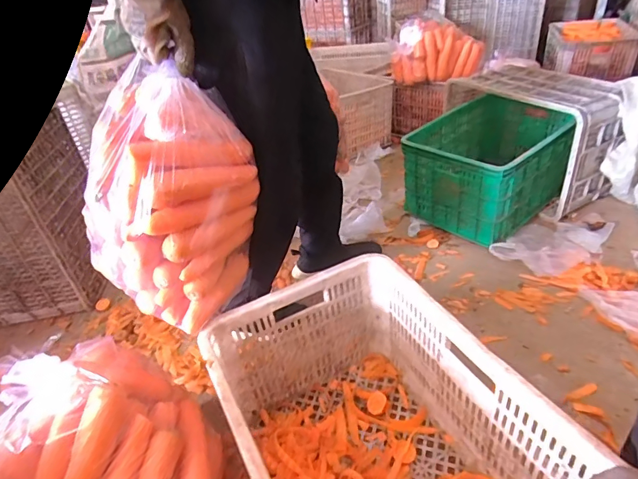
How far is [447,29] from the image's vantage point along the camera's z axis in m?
1.637

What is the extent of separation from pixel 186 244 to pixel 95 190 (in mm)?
146

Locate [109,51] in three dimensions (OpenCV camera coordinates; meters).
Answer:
(-0.580, -0.517, 1.161)

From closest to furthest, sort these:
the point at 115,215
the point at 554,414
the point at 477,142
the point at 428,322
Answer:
the point at 554,414, the point at 115,215, the point at 428,322, the point at 477,142

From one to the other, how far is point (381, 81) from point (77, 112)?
4.019 feet

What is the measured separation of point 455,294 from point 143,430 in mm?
771

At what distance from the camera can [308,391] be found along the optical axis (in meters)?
0.865

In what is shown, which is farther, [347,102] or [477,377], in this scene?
[347,102]

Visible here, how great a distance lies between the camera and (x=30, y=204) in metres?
0.975

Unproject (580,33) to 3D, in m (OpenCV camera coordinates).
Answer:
(1.389, -1.093, 2.234)

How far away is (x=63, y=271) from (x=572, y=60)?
2320 millimetres

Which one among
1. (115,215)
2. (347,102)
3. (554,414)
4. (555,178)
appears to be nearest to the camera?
(554,414)

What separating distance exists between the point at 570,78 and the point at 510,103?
0.178m

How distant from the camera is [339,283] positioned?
2.522ft

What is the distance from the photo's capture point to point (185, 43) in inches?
22.81

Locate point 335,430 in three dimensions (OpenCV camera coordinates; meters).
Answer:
(0.032, 0.358, 0.786)

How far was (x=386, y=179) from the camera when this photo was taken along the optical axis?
159.7 centimetres

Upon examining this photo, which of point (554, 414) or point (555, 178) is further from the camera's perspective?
point (555, 178)

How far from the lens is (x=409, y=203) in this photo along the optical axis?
1341 millimetres

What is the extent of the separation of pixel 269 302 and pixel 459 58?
1481 mm

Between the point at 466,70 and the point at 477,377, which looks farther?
the point at 466,70

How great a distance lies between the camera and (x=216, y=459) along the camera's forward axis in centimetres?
68.6

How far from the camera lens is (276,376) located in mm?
822
